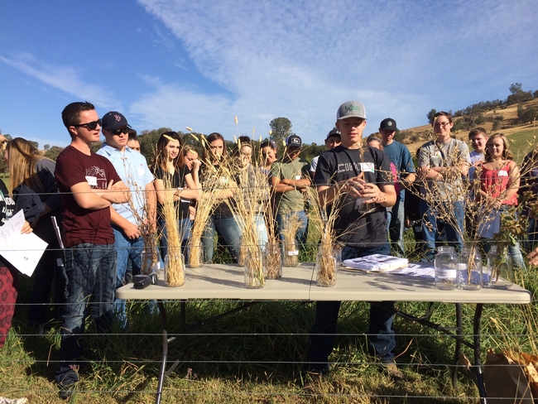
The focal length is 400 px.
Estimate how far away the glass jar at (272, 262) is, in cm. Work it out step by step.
Opposite edges: (273, 242), (274, 279)
True size: about 23.2 cm
Apparent size = sqrt((274 - 273)^2 + (279 - 242)^2) = 37 px
Depth = focal length * true size / apparent size = 400 * 23.2 / 37 = 250.8 cm
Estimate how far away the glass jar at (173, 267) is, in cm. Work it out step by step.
Opposite edges: (174, 247), (174, 287)
True size: about 23.6 cm
Apparent size = 287 - 247 = 40 px
Depth = focal length * true size / apparent size = 400 * 23.6 / 40 = 236.0 cm
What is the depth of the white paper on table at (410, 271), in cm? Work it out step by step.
Opposite edges: (388, 272), (434, 277)
True size: about 28.8 cm
Apparent size = sqrt((434 - 388)^2 + (277 - 272)^2) = 46 px
Depth = focal length * true size / apparent size = 400 * 28.8 / 46 = 250.4 cm
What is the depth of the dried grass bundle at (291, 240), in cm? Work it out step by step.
Opposite edges: (291, 214), (288, 266)
True size: about 38.6 cm
Apparent size = sqrt((291 - 288)^2 + (266 - 214)^2) = 52 px
Depth = focal length * true size / apparent size = 400 * 38.6 / 52 = 296.9 cm
